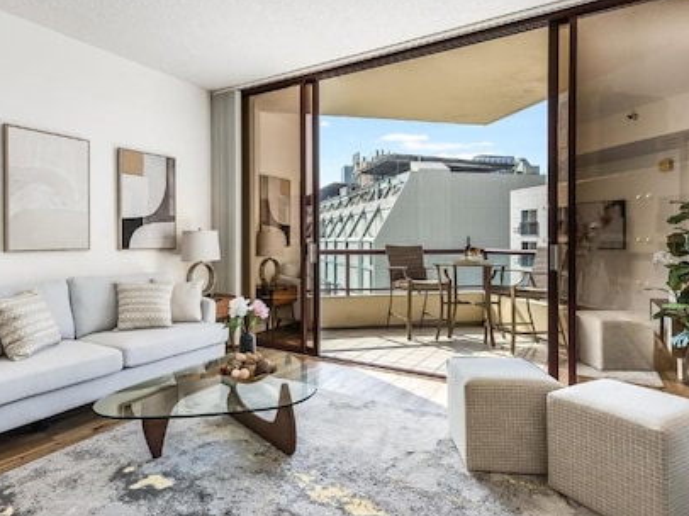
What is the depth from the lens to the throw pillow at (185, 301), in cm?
395.9
